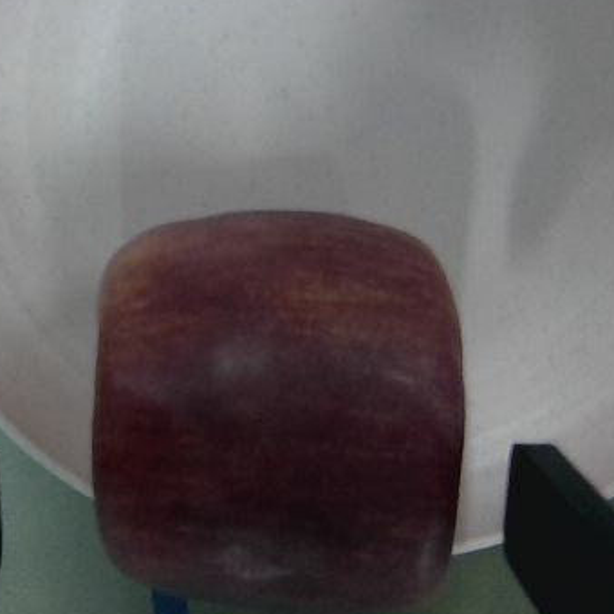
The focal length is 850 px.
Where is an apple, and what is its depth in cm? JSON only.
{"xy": [277, 432], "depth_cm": 12.9}
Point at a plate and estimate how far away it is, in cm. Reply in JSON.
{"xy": [477, 44], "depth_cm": 17.7}
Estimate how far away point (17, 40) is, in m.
0.172
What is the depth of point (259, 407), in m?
0.129
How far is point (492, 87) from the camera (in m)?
0.180
